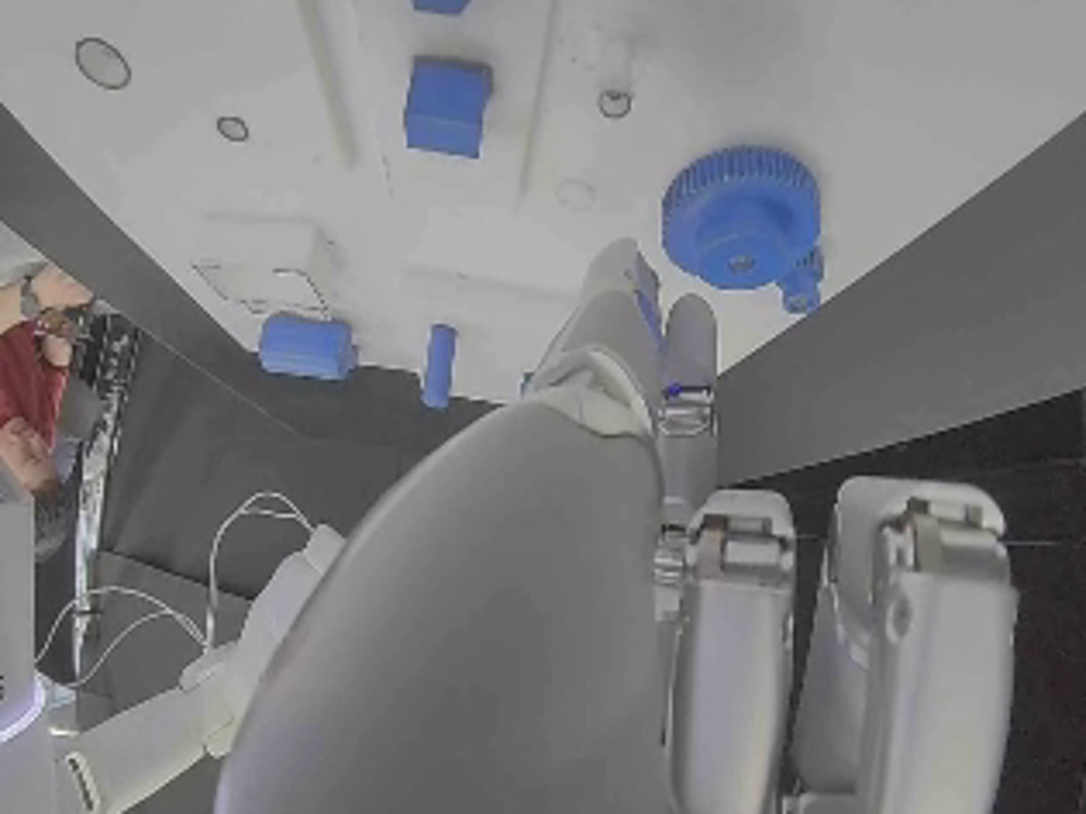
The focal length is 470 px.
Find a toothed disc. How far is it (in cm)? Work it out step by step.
Location: (739, 219)
Edges: (741, 150), (741, 288)
Size in the image = 288 − 150 = 138 px
Real size ≈ 4.5 cm
Depth = focal length × real size ÷ size in the image = 470 × 4.5 ÷ 138 = 15.3 cm
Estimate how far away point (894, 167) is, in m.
0.12
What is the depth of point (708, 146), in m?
0.14
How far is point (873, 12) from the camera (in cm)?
8.2
